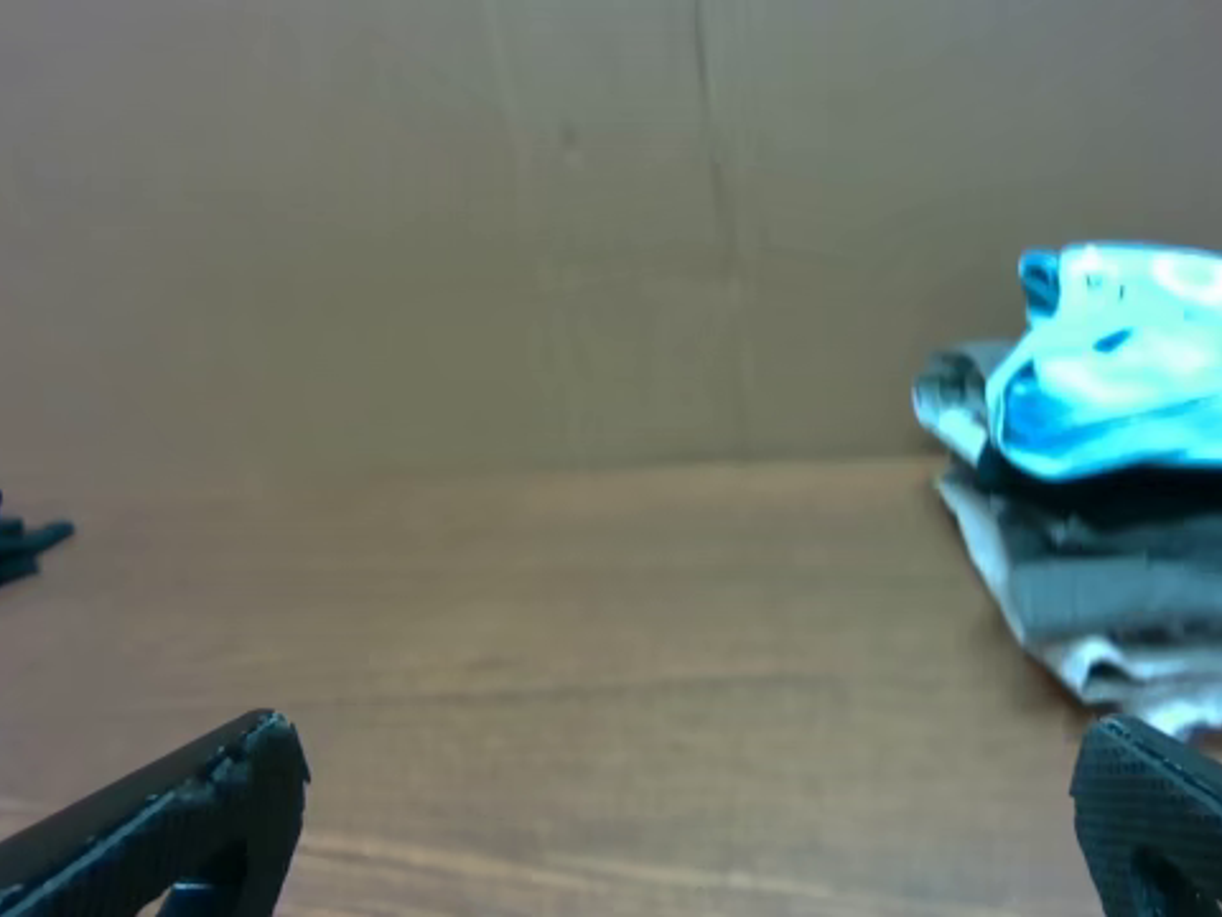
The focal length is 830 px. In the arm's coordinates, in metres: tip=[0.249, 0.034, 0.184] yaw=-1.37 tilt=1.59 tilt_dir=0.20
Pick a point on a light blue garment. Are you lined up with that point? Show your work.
Light blue garment: at (1200, 357)
Where the gripper would land if lowered vertically: below the image
Offset right in the image: about 0.199 m
Offset up in the image: about 0.246 m
Image right, in the arm's axes = (cos(yaw), sin(yaw)) = (cos(-1.37), sin(-1.37)) = (0.199, -0.980)
Image up, in the arm's axes = (-sin(yaw), cos(yaw)) = (0.980, 0.199)
Move = offset right * image right + offset up * image up = 0.199 * (0.199, -0.980) + 0.246 * (0.980, 0.199) = (0.281, -0.146) m
New position = tip + move = (0.249, 0.034) + (0.281, -0.146) = (0.530, -0.112) m
Distance to move = sqrt(0.281^2 + (-0.146)^2) = 0.317 m
Lined up (within 0.02 m)? 0.317 >= 0.02, so no
